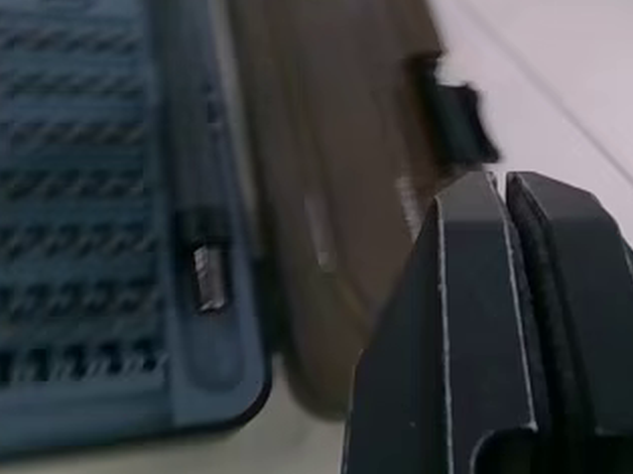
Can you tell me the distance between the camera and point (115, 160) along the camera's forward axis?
228 mm

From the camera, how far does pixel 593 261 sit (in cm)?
6.9

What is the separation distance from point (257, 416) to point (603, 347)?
0.17 m

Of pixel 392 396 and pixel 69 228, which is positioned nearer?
pixel 392 396

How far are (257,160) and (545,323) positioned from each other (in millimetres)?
188

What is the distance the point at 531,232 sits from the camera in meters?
0.07

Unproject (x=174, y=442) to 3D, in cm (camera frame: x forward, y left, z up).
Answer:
(21.7, 3.6, -5.3)

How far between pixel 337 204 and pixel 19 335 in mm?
97

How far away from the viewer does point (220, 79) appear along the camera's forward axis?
254 millimetres

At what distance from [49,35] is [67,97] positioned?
0.078 feet

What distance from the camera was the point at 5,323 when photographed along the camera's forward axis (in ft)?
0.66

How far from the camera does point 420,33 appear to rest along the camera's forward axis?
291 millimetres

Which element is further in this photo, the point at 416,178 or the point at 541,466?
the point at 416,178

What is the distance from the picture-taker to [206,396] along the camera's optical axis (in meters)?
0.21

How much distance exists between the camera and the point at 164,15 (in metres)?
0.25

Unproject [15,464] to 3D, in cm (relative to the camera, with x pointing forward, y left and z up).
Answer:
(20.1, 7.1, -5.3)

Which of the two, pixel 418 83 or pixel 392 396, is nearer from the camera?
pixel 392 396

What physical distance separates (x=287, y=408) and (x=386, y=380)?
167 millimetres

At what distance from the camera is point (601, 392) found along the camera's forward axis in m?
0.06

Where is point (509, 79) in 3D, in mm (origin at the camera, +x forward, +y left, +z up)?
(324, -81, 66)
